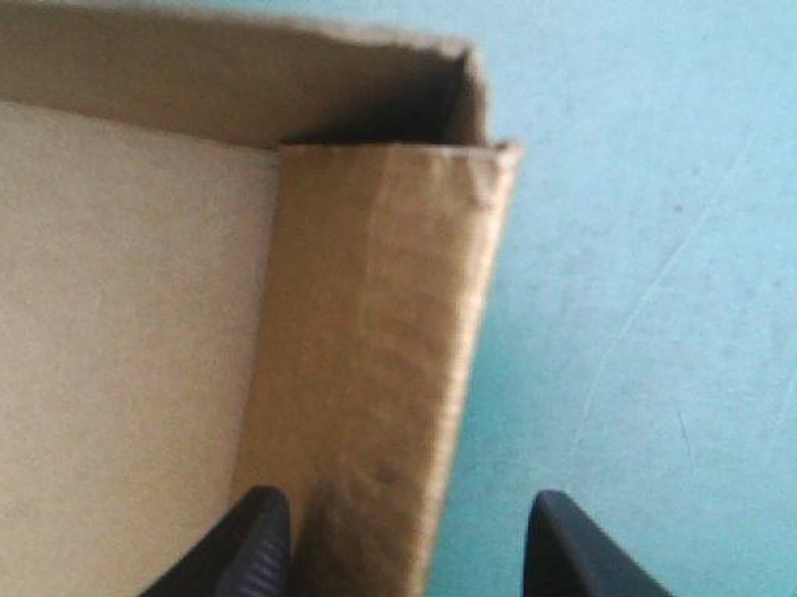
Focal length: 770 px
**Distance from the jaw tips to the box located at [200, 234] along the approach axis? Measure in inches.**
3.2 in

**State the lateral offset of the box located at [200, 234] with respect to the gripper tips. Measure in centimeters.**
4.9 cm left

